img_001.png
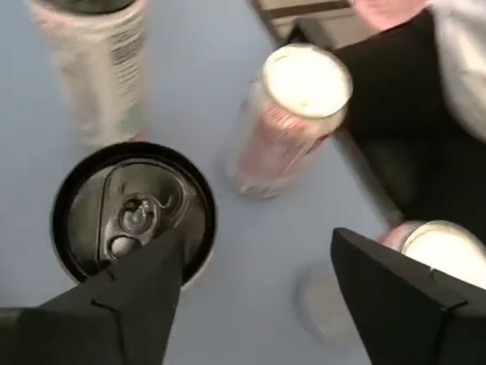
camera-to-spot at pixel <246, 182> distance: 0.288 meters.
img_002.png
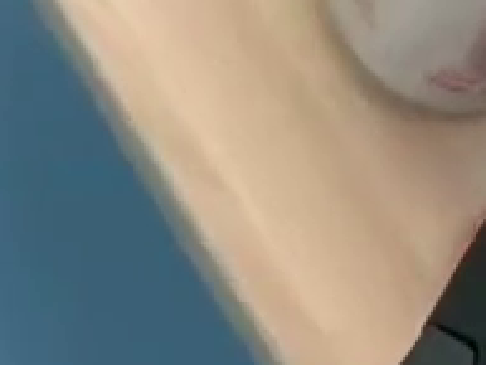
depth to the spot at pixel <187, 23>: 0.209 meters.
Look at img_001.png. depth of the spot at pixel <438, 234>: 0.162 meters.
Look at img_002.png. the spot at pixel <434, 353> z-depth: 0.069 meters.
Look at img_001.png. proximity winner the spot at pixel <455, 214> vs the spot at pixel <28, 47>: The spot at pixel <28, 47>.
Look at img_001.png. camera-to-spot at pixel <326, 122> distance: 0.210 meters.
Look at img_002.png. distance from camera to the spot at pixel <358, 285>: 0.186 meters.
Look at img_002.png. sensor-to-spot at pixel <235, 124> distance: 0.198 meters.
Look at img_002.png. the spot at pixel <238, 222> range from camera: 0.186 meters.
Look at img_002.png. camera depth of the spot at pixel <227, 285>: 0.182 meters.
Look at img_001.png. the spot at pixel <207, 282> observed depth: 0.247 meters.
